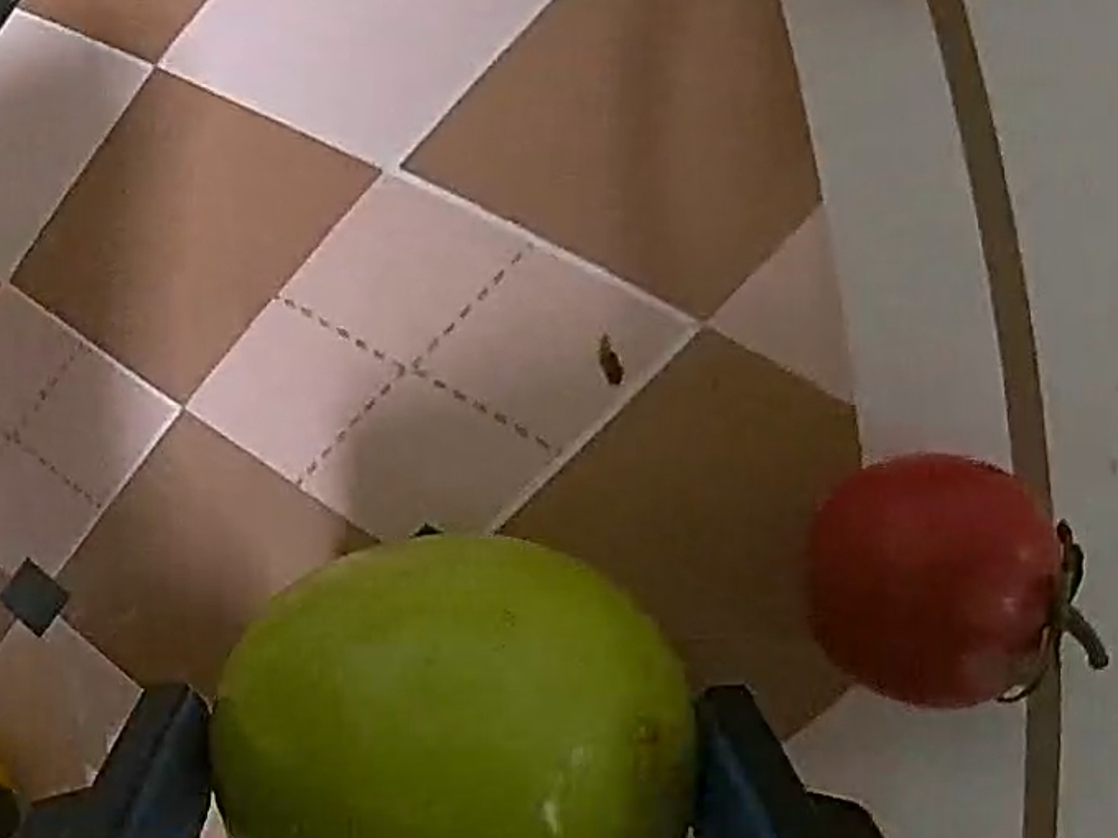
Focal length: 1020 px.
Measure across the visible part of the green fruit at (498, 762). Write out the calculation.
Real size ≈ 5.0 cm
Edges: (211, 762), (694, 762)
Apparent size = 694 - 211 = 483 px
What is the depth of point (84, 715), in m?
0.175
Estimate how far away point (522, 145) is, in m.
0.138
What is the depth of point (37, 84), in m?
0.175
